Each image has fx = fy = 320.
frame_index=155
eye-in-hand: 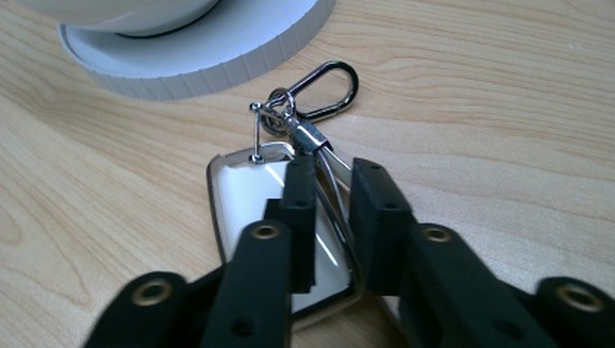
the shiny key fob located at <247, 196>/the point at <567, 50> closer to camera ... The shiny key fob located at <247, 196>
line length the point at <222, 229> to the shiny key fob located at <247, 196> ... 1.3 cm
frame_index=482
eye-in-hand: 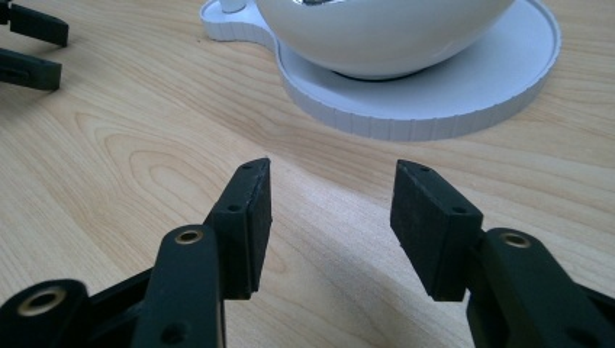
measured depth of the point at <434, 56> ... 14.4 cm
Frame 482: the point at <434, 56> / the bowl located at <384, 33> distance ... 3.3 cm
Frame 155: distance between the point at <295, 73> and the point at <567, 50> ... 12.7 cm
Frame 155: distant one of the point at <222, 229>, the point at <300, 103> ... The point at <300, 103>
